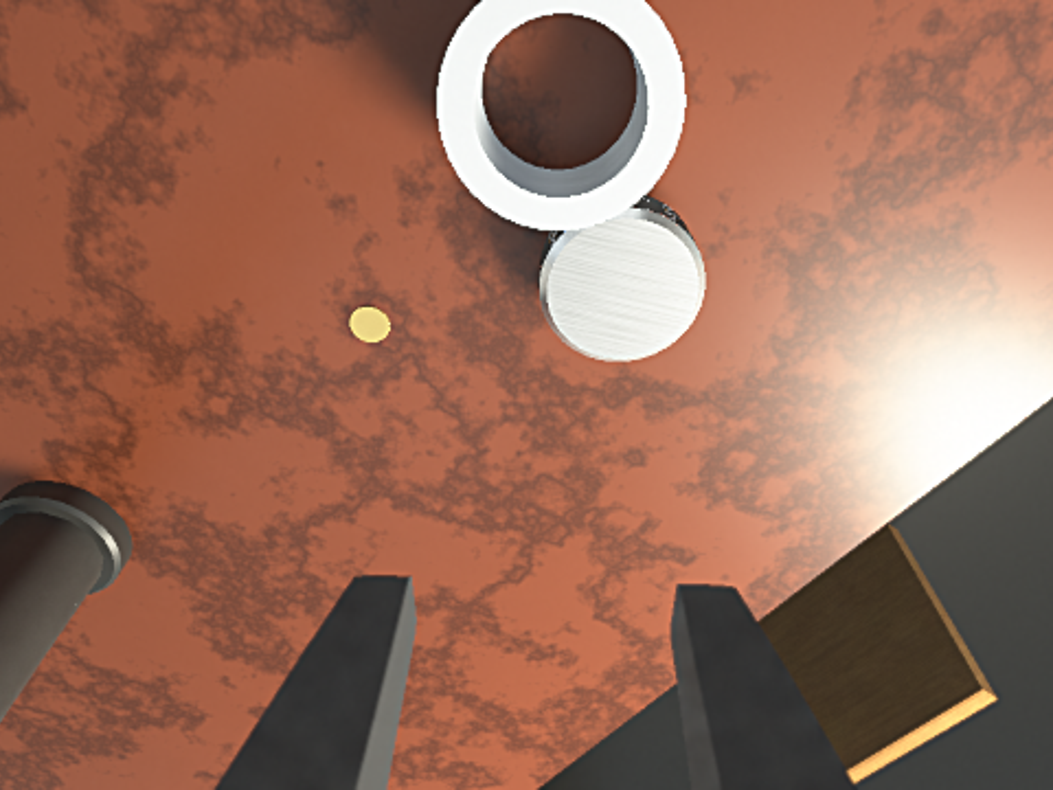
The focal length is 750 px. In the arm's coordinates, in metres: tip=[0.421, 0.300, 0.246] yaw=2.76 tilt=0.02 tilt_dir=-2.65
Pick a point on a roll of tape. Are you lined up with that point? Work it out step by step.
Roll of tape: at (562, 187)
Going straight down, the gripper lands at: (546, 121)
Gap right in the picture ~ 0.008 m
Gap up in the picture ~ -0.024 m
Picture right, in the arm's axes = (cos(yaw), sin(yaw)) = (cos(2.76), sin(2.76)) = (-0.928, 0.372)
Picture up, in the arm's axes = (-sin(yaw), cos(yaw)) = (-0.372, -0.928)
Move = gap right * picture right + gap up * picture up = 0.008 * (-0.928, 0.372) + (-0.024) * (-0.372, -0.928) = (0.002, 0.025) m
Goal = tip + move = (0.421, 0.300) + (0.002, 0.025) = (0.423, 0.325) m
Distance to move = sqrt(0.002**2 + 0.025**2) = 0.025 m
Lined up (within 0.02 m)? 0.025 >= 0.02, so no
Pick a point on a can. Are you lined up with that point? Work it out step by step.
Can: at (621, 284)
Going straight down, the gripper lands at: (546, 121)
Gap right in the picture ~ 0.039 m
Gap up in the picture ~ -0.071 m
Picture right, in the arm's axes = (cos(yaw), sin(yaw)) = (cos(2.76), sin(2.76)) = (-0.928, 0.372)
Picture up, in the arm's axes = (-sin(yaw), cos(yaw)) = (-0.372, -0.928)
Move = gap right * picture right + gap up * picture up = 0.039 * (-0.928, 0.372) + (-0.071) * (-0.372, -0.928) = (-0.010, 0.080) m
Goal = tip + move = (0.421, 0.300) + (-0.010, 0.080) = (0.411, 0.380) m
Distance to move = sqrt((-0.010)**2 + 0.080**2) = 0.081 m
Lined up (within 0.02 m)? 0.081 >= 0.02, so no
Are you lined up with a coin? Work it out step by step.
Coin: at (369, 323)
Going straight down, the gripper lands at: (546, 121)
Gap right in the picture ~ -0.100 m
Gap up in the picture ~ -0.111 m
Picture right, in the arm's axes = (cos(yaw), sin(yaw)) = (cos(2.76), sin(2.76)) = (-0.928, 0.372)
Picture up, in the arm's axes = (-sin(yaw), cos(yaw)) = (-0.372, -0.928)
Move = gap right * picture right + gap up * picture up = -0.100 * (-0.928, 0.372) + (-0.111) * (-0.372, -0.928) = (0.134, 0.066) m
Goal = tip + move = (0.421, 0.300) + (0.134, 0.066) = (0.555, 0.366) m
Distance to move = sqrt(0.134**2 + 0.066**2) = 0.149 m
Lined up (within 0.02 m)? 0.149 >= 0.02, so no
